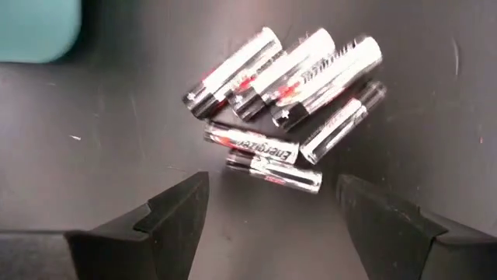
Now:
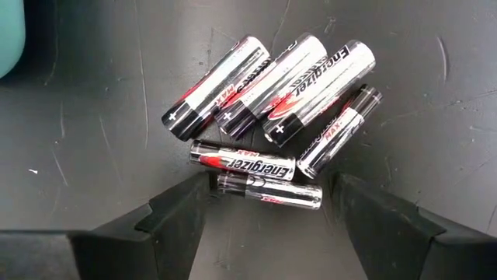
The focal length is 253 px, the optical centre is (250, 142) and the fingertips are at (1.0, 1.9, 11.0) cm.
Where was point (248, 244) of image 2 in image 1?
[251, 221]
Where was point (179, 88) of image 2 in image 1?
[201, 73]
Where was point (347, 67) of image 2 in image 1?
[354, 61]
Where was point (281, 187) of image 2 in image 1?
[284, 170]
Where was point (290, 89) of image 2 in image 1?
[298, 79]
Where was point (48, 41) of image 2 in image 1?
[97, 30]
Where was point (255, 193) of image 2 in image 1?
[259, 172]
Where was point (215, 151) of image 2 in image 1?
[226, 131]
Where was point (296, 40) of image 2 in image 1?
[307, 33]
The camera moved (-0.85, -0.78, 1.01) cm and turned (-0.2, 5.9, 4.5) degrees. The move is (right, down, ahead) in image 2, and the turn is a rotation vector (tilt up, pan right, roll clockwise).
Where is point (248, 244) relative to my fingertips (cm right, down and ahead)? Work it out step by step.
Same point in image 1: (251, 221)
Lens distortion: small
Without the rotation = (251, 221) rotated by (0.2, -5.9, -4.5) degrees = (231, 221)
Disparity in y = 221 - 244 = -23 px
Pixels from centre = 221 - 142 = 79 px
Depth = (focal length * move down - pixels from centre * move ahead) / disparity = (253 * (-0.78) - 79 * 1.01) / (-23) = (-197.34 - 79.79) / (-23) = -277.13 / (-23) = 12.0 cm
Right of the camera = (x - centre x) * depth / focal length = (248 - 250) * 12.0 / 253 = -0.1 cm
Down from the camera = (y - centre y) * depth / focal length = (244 - 142) * 12.0 / 253 = 4.8 cm
From the fingertips = (right, down, depth) - fingertips = (-0.1, 4.8, 12.0) - (1.0, 1.9, 11.0) = (-1.1, 2.9, 1.0) cm
Would the fingertips close on that exact spot? no
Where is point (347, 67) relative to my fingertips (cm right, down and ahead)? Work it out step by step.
Same point in image 1: (354, 61)
Lens distortion: small
Without the rotation = (354, 61) rotated by (0.2, -5.9, -4.5) degrees = (318, 56)
Disparity in x = 318 - 347 = -29 px
Pixels from centre = 318 - 250 = 68 px
Depth = (focal length * move right - pixels from centre * move ahead) / disparity = (253 * (-0.85) - 68 * 1.01) / (-29) = (-215.05 - 68.68) / (-29) = -283.73 / (-29) = 9.8 cm
Right of the camera = (x - centre x) * depth / focal length = (347 - 250) * 9.8 / 253 = 3.8 cm
Down from the camera = (y - centre y) * depth / focal length = (67 - 142) * 9.8 / 253 = -2.9 cm
From the fingertips = (right, down, depth) - fingertips = (3.8, -2.9, 9.8) - (1.0, 1.9, 11.0) = (2.8, -4.8, -1.2) cm
Would the fingertips close on that exact spot? no
